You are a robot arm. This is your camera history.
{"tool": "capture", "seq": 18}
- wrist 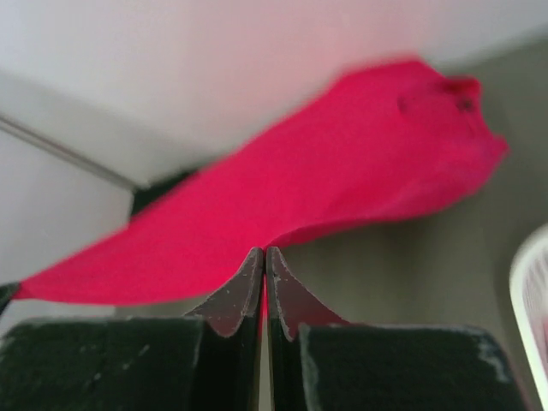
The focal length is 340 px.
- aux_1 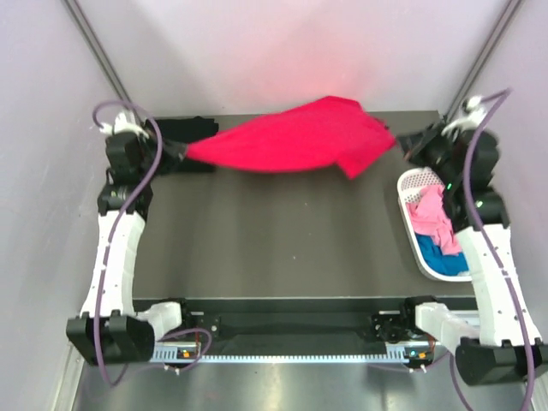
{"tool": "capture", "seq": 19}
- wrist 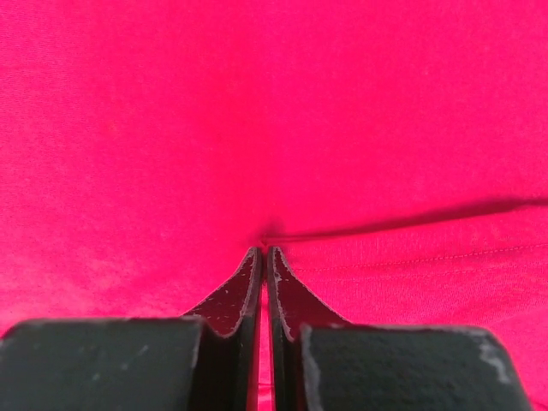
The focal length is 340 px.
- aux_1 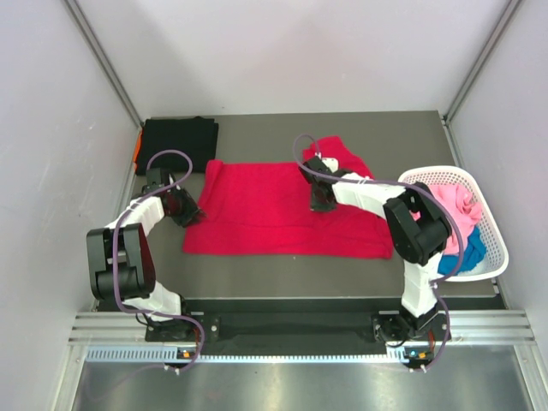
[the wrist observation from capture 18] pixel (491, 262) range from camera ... 41.0cm
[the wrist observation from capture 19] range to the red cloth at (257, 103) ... 12.9cm
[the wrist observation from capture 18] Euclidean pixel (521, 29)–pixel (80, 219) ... 103.3cm
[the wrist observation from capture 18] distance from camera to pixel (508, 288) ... 38.9cm
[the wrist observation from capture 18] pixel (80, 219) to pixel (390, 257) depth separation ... 42.2cm
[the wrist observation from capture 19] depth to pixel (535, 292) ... 15.7cm
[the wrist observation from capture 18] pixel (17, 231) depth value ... 78.6cm
